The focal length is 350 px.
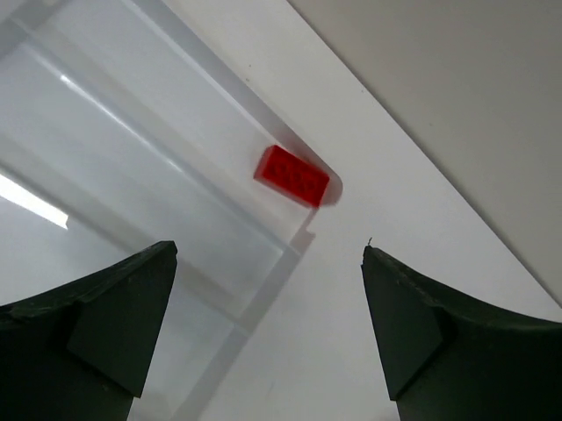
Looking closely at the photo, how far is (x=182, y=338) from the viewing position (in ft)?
0.951

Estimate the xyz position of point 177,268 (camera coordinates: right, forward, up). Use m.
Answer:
(-0.086, 0.286, -0.046)

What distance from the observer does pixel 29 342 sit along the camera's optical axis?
0.064 m

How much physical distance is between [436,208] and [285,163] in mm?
228

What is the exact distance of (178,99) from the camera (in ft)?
0.933

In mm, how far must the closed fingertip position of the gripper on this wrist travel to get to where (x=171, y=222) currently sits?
160

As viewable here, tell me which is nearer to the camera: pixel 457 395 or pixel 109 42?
pixel 457 395

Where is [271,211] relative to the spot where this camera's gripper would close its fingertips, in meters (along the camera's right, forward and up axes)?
(-0.003, 0.174, 0.018)

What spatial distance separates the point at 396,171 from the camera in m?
0.395

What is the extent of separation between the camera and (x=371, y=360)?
15.18 inches

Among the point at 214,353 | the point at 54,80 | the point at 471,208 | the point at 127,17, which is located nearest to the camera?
the point at 54,80

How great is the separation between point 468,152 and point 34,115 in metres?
0.405

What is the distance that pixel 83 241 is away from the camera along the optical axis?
0.256 m

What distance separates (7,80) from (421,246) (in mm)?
421

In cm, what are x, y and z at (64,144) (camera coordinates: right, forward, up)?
(-15.8, 25.0, 5.1)

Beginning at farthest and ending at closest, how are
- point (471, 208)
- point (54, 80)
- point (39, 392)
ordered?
1. point (471, 208)
2. point (54, 80)
3. point (39, 392)

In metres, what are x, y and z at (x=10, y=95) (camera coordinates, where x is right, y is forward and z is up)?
(-0.187, 0.236, 0.082)

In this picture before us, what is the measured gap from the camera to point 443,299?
8.6 cm

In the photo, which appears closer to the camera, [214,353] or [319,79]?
[214,353]

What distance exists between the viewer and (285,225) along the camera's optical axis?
0.331 metres

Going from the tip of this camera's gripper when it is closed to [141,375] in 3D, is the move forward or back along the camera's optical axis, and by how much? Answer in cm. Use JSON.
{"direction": "back", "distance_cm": 3.3}

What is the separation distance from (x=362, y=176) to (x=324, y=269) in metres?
0.109

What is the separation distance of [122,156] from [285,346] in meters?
0.227

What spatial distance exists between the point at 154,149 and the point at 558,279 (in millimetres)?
570

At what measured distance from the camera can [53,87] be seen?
246 millimetres

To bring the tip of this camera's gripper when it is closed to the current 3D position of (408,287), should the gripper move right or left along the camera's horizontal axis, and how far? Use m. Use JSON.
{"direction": "right", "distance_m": 0.042}

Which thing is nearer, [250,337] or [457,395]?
[457,395]
